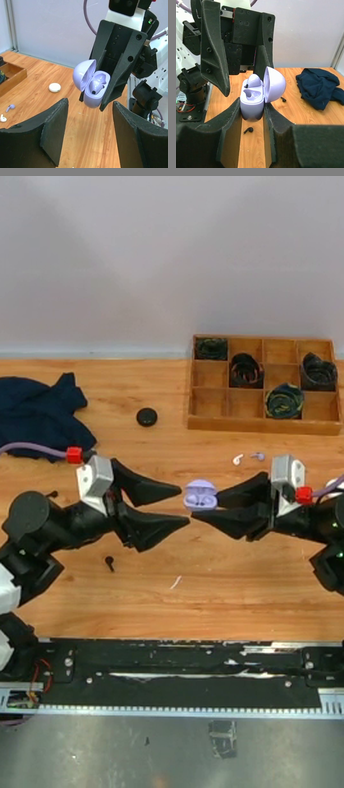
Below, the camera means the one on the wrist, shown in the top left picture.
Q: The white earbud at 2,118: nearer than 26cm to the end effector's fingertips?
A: No
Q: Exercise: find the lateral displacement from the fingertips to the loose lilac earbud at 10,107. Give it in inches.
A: 10.8 to the left
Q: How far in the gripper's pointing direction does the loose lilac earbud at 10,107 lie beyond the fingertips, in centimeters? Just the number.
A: 15.1
